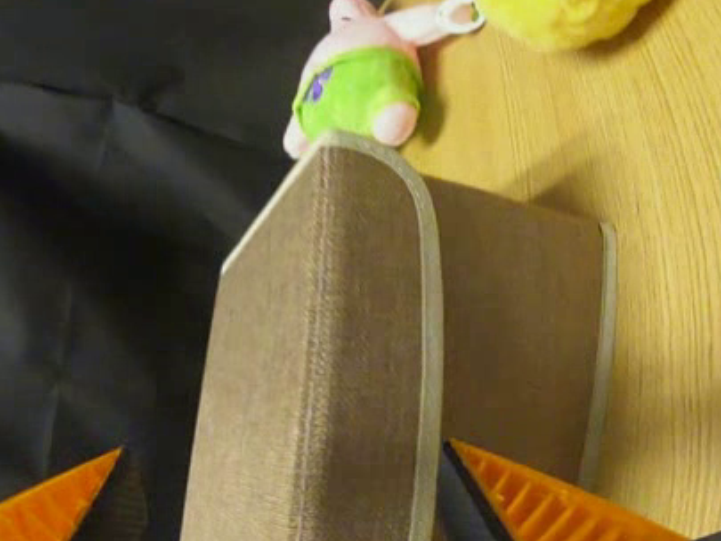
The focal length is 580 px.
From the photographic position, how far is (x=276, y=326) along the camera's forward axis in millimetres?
223

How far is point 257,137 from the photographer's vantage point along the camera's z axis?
1.193 meters

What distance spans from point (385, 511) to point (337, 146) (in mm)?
152

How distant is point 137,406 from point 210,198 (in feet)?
1.548

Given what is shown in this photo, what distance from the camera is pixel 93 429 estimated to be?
2.907 ft

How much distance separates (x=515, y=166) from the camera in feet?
1.256

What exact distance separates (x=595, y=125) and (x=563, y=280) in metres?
0.120

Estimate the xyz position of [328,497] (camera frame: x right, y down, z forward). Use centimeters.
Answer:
(-0.8, 8.3, 17.2)

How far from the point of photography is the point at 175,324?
100.8 centimetres

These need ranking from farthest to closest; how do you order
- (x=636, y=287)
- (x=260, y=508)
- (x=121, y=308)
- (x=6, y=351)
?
(x=121, y=308)
(x=6, y=351)
(x=636, y=287)
(x=260, y=508)

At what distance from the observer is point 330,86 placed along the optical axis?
49.2 cm

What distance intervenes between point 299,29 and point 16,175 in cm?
60.7

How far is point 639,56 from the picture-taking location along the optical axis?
28.6cm

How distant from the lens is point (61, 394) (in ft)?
2.880

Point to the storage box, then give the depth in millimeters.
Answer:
[538,337], 250 millimeters

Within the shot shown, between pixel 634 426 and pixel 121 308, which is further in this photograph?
pixel 121 308

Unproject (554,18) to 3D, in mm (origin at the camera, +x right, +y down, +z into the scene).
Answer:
(105, -146, 266)

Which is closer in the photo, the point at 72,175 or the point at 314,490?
the point at 314,490
